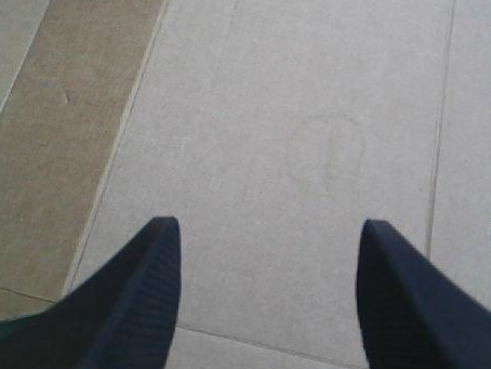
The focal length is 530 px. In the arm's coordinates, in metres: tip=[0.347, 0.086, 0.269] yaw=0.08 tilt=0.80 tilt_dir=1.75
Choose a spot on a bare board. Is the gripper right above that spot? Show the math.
Bare board: at (330, 97)
Spot straight below the gripper: (296, 318)
Gap right in the image ~ 0.022 m
Gap up in the image ~ 0.130 m
Image right, in the arm's axes = (cos(yaw), sin(yaw)) = (cos(0.08), sin(0.08)) = (0.997, 0.080)
Image up, in the arm's axes = (-sin(yaw), cos(yaw)) = (-0.080, 0.997)
Move = gap right * image right + gap up * image up = 0.022 * (0.997, 0.080) + 0.130 * (-0.080, 0.997) = (0.012, 0.131) m
Goal = tip + move = (0.347, 0.086) + (0.012, 0.131) = (0.359, 0.217) m
Length of the move = sqrt(0.012**2 + 0.131**2) = 0.132 m
Lined up (within 0.02 m)? 0.132 >= 0.02, so no
